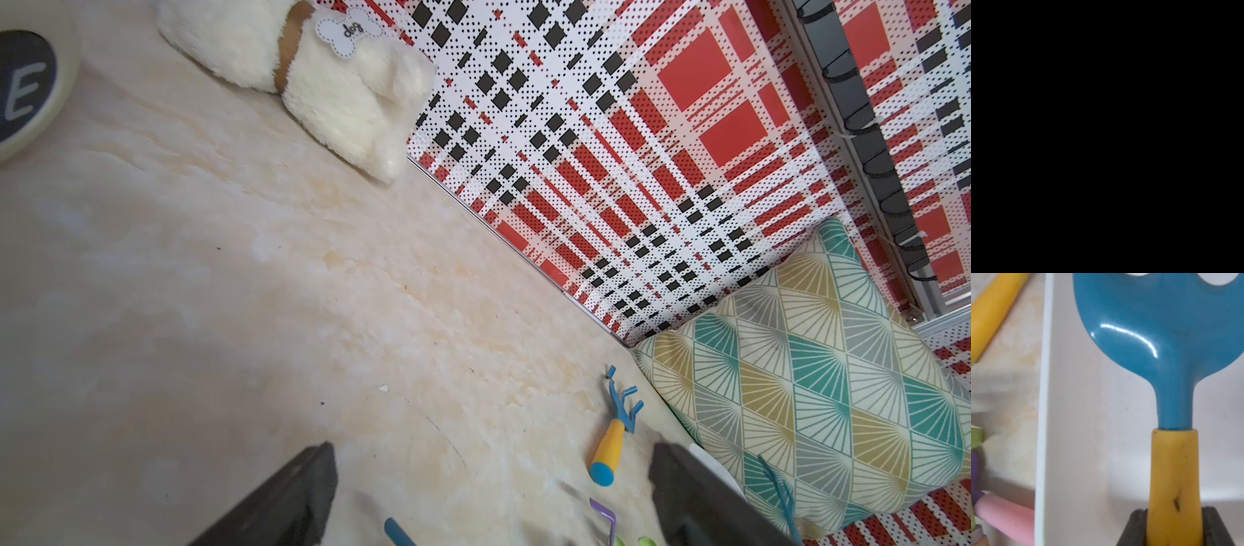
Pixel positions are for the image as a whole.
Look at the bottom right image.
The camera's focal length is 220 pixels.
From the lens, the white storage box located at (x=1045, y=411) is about 14.7 cm away.
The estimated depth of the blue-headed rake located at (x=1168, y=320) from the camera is 8.6 cm.
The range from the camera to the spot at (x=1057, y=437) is 15.4 cm.
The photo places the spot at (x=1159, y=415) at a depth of 8.5 cm.
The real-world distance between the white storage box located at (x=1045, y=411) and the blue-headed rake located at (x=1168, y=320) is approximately 9.1 cm.
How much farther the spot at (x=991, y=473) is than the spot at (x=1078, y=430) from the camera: 6.6 cm.
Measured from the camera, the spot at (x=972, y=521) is 21.1 cm away.
